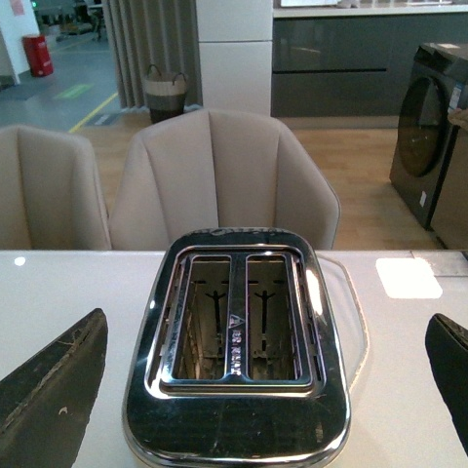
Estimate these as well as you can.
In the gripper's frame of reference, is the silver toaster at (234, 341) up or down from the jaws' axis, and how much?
5.4in down.
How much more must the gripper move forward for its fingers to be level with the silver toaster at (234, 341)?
About 5.2in.
